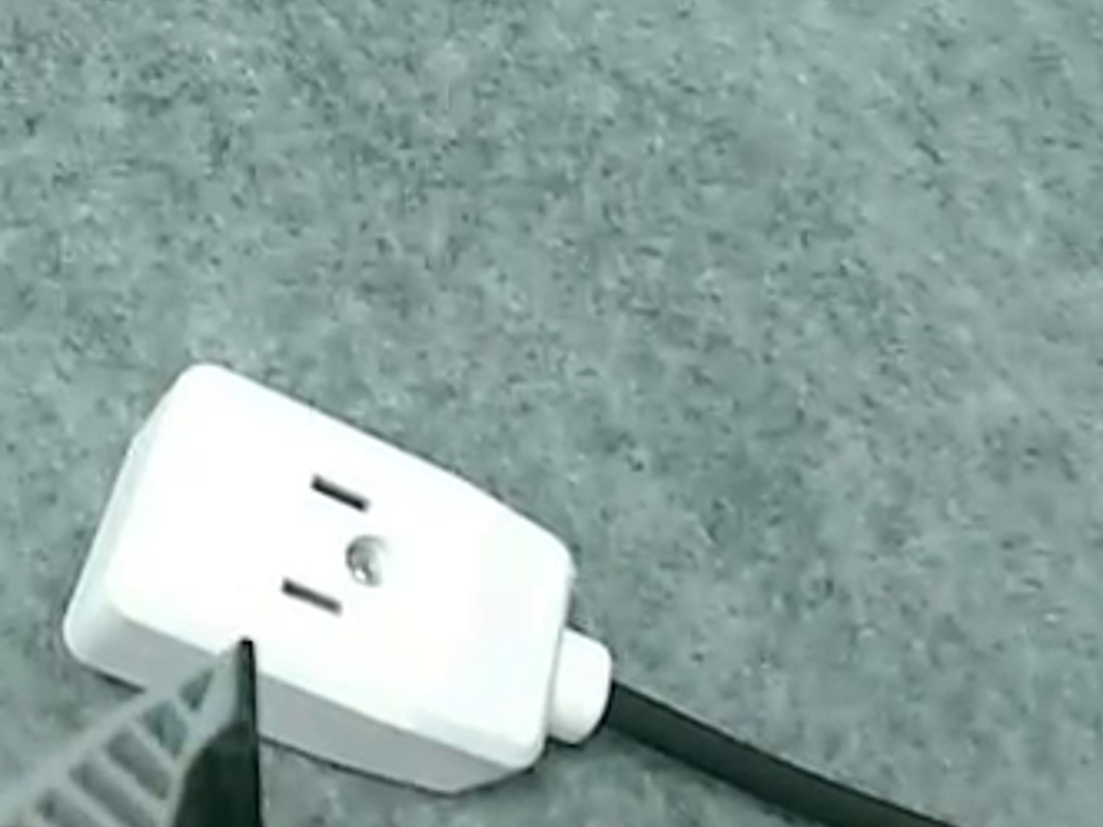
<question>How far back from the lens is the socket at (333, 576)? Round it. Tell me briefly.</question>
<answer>About 15 cm from the camera.</answer>
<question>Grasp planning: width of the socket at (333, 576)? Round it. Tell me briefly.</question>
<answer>My estimate is 3 cm.</answer>
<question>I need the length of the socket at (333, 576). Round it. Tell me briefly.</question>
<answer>It's about 6 cm long.</answer>
